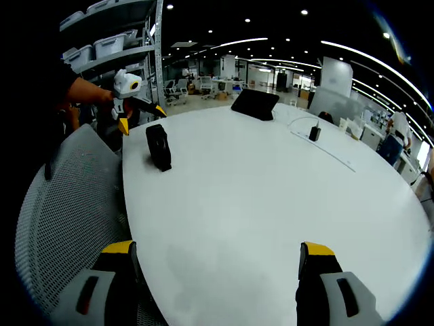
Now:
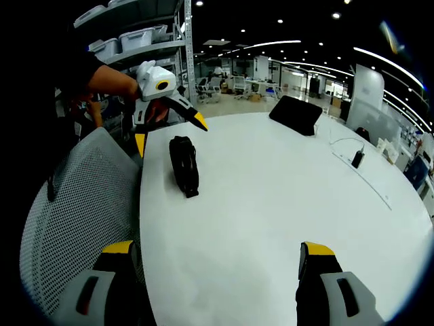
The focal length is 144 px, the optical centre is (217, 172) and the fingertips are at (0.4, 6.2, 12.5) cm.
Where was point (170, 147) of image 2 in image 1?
[146, 133]
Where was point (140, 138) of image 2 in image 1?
[124, 121]
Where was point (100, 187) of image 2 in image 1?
[87, 178]
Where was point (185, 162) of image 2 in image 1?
[159, 142]
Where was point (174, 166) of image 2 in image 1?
[150, 148]
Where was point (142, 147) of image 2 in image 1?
[126, 129]
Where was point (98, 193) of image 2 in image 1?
[86, 184]
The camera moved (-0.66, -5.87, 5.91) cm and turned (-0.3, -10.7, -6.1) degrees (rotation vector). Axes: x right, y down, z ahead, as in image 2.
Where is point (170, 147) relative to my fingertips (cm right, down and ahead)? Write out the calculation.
In image 1: (146, 133)
Lens distortion: too large to triangulate
Depth ≈ 25.9 cm
Right of the camera ≈ -9.0 cm
Down from the camera ≈ -4.7 cm
Offset = (right, down, depth) - fingertips = (-9.0, -4.7, 25.9) - (0.4, 6.2, 12.5) = (-9.4, -10.9, 13.4) cm
Would closing now pinch that exact spot? no
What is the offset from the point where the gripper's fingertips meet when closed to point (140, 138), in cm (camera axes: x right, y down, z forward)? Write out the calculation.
In image 1: (124, 121)
Lens distortion: too large to triangulate
Depth ≈ 25.2 cm
Right of the camera ≈ -15.4 cm
Down from the camera ≈ -6.8 cm
Offset = (right, down, depth) - fingertips = (-15.4, -6.8, 25.2) - (0.4, 6.2, 12.5) = (-15.8, -13.0, 12.7) cm
Would closing now pinch that exact spot? no
